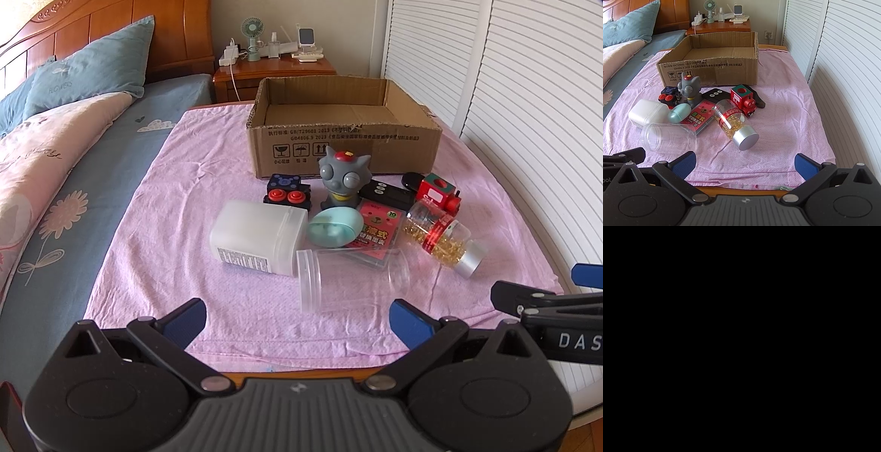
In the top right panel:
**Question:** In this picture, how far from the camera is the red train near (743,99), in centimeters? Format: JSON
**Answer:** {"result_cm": 27.9}

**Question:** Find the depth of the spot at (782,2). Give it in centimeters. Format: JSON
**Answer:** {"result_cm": 108.2}

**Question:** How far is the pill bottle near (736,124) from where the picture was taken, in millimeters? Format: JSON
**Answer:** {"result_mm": 241}

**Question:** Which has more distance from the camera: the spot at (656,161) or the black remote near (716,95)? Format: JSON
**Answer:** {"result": "black remote near (716,95)"}

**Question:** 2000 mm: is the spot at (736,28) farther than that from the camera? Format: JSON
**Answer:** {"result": false}

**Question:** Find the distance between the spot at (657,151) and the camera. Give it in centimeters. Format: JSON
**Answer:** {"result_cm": 23.7}

